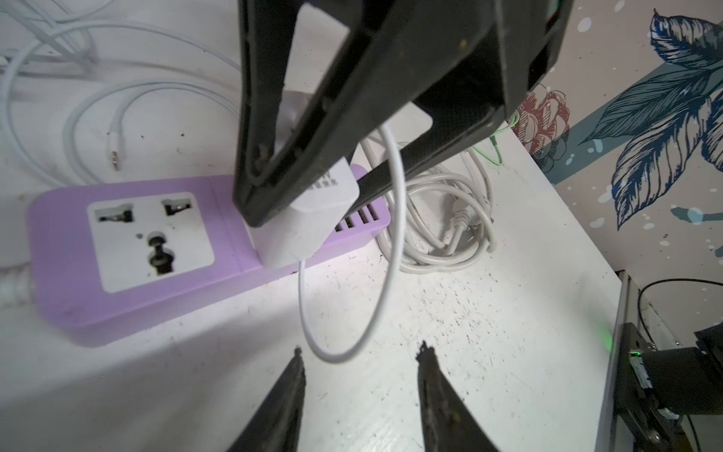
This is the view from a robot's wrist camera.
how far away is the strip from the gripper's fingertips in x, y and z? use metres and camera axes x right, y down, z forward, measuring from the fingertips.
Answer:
(-0.092, -0.033, -0.015)
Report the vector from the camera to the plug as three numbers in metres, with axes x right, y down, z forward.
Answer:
(-0.016, -0.001, 0.083)
